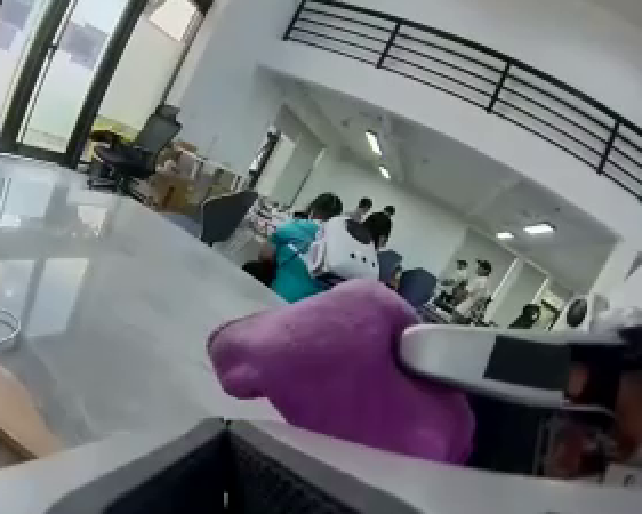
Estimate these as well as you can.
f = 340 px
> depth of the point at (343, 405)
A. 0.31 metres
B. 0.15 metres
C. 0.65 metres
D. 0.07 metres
B
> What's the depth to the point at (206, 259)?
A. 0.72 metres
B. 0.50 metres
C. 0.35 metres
A
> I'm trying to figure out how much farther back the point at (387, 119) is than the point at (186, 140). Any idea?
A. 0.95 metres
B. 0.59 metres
A
